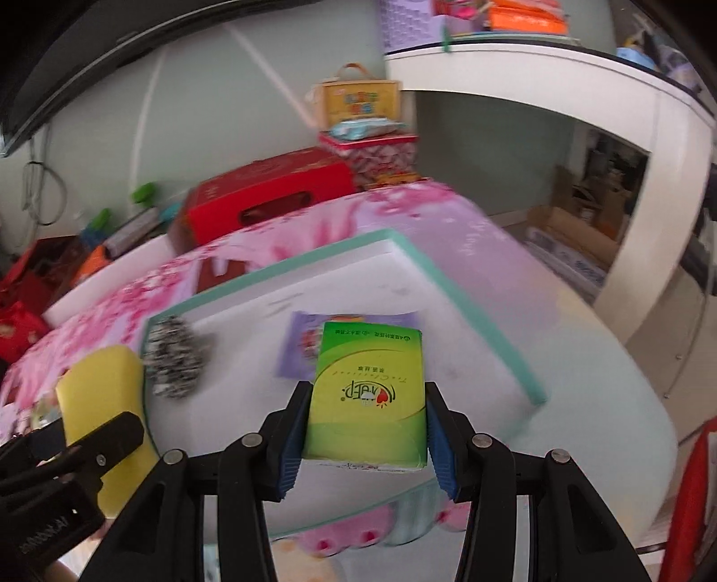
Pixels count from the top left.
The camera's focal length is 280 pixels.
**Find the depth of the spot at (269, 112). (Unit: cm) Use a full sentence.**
From the lens, the spot at (269, 112) is about 53.9 cm away.

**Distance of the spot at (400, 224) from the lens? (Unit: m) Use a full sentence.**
The z-distance from the camera to the spot at (400, 224) is 0.345 m.

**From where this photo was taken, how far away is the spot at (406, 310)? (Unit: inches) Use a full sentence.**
The range from the camera to the spot at (406, 310) is 9.4 in.

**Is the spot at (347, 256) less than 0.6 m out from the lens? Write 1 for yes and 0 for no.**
1

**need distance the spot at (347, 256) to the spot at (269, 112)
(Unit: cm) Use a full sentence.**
The direct distance between the spot at (347, 256) and the spot at (269, 112) works out to 57.5 cm.

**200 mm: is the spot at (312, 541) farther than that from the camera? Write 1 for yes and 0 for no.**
0

